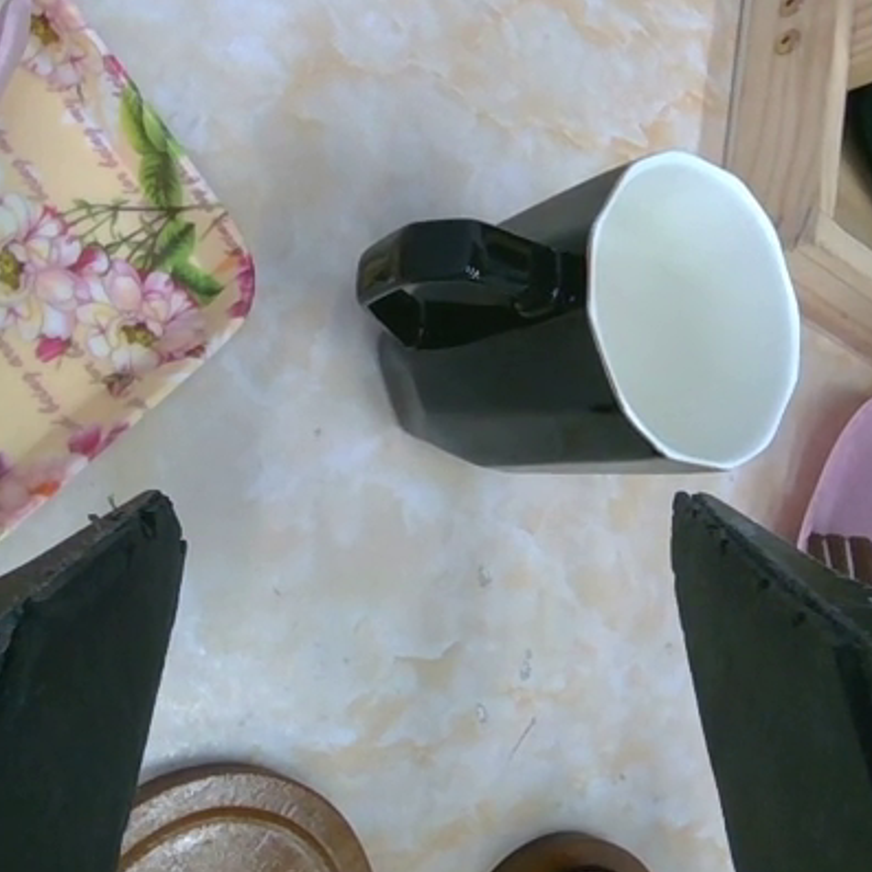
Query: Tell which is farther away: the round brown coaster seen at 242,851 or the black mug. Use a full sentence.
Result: Between the round brown coaster seen at 242,851 and the black mug, the more distant from the lens is the round brown coaster.
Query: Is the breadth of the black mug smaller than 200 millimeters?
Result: Yes
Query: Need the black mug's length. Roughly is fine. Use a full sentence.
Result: In the real world, the longest dimension of the black mug is about 125 millimeters.
